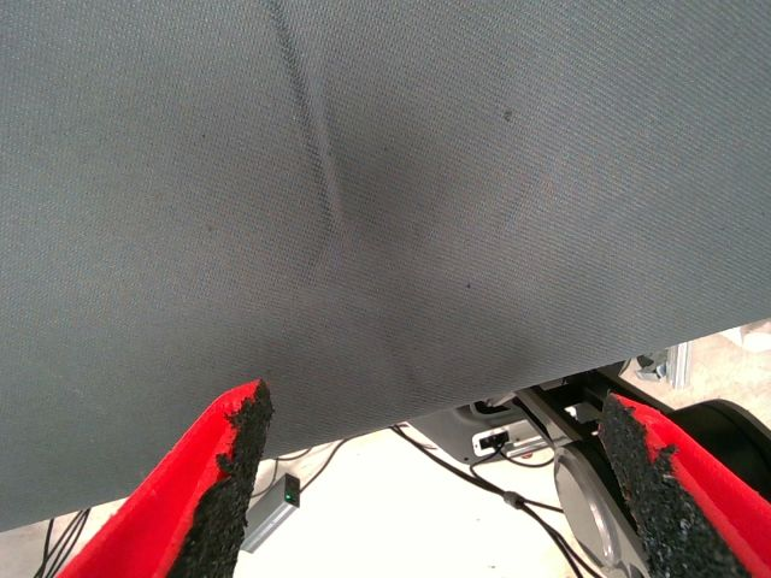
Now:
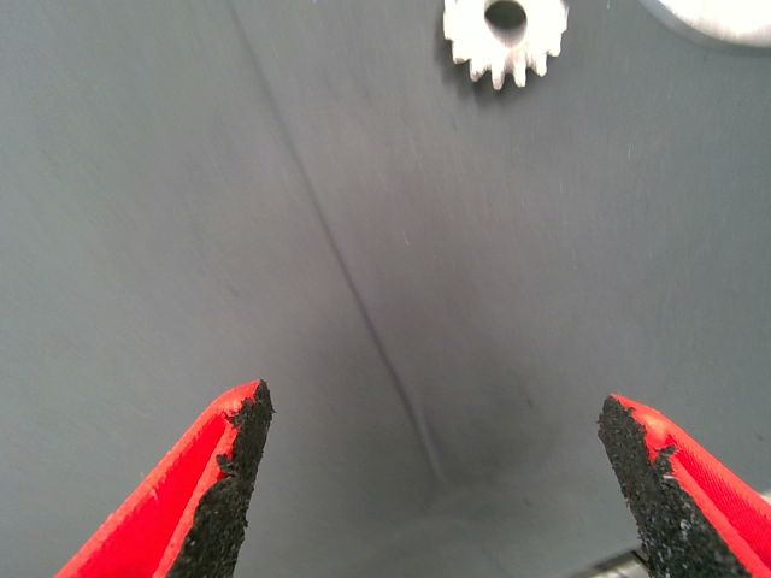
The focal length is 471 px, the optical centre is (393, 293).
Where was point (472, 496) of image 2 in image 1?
[382, 271]
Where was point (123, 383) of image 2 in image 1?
out of view
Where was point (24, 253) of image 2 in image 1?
out of view
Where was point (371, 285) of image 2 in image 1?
out of view
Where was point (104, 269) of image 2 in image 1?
out of view
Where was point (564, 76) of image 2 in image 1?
out of view
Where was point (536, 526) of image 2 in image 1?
[469, 332]
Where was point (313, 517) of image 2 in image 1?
[102, 266]
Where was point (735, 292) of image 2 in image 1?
out of view
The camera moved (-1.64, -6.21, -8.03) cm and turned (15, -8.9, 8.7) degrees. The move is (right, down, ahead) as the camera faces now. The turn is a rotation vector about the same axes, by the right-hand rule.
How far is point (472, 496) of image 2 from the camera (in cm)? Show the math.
Match in image 1: (382, 271)
Lens distortion: small
Without the rotation = (382, 271) rotated by (-15, 8.9, -8.7) degrees = (463, 392)
Shift in y = 392 - 496 = -104 px
Pixels from centre = 392 - 293 = 99 px
Depth = (focal length · move down - pixels from centre · move ahead) / shift = (471 · (-6.21) - 99 · (-8.03)) / (-104) = (-2924.91 - (-794.97)) / (-104) = -2129.94 / (-104) = 20.5 cm
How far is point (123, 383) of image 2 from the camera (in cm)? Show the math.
Match in image 1: out of view, so can't triangulate
Depth by eye ≈ 18.4 cm
